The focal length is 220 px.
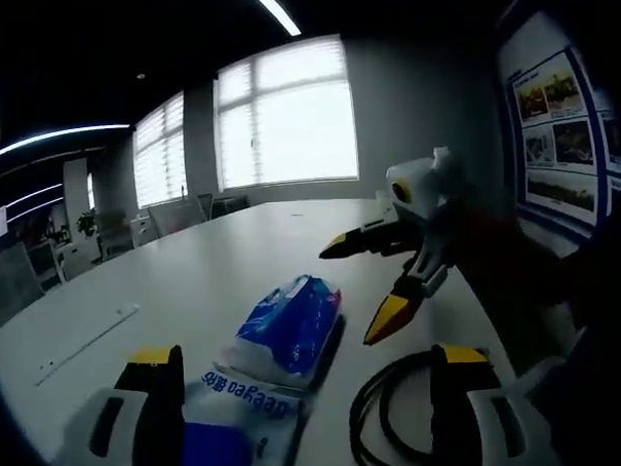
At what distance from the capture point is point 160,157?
287.7 centimetres

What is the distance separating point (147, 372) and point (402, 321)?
0.565 feet

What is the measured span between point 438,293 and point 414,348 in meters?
0.14

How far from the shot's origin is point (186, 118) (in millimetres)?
2489

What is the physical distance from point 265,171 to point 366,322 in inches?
94.60

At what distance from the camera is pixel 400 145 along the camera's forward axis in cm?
184.5

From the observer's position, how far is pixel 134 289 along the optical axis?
1.236 feet

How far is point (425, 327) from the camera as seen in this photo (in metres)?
0.23

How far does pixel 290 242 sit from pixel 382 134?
5.741ft

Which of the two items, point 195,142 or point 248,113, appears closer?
point 248,113

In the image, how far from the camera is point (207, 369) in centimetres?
18.9

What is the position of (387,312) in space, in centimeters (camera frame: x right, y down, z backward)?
(6.0, 6.2, -15.5)

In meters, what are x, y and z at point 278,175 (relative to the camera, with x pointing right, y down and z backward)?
(-0.360, -0.658, -2.396)

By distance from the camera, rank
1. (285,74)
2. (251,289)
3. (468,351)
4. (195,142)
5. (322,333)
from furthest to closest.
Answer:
(195,142)
(285,74)
(251,289)
(322,333)
(468,351)

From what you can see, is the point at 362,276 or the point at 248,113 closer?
the point at 362,276

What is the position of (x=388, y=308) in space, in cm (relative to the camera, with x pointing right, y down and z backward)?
(6.2, 5.9, -15.8)

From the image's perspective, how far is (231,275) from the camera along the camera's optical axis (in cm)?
43.5

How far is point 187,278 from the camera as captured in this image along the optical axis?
432 millimetres

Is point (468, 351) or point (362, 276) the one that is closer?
point (468, 351)

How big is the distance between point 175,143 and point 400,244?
3.59 meters

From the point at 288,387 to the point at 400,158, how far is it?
2.12 metres

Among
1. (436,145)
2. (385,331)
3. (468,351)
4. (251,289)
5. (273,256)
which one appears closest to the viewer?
(468,351)

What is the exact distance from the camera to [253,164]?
8.049 feet
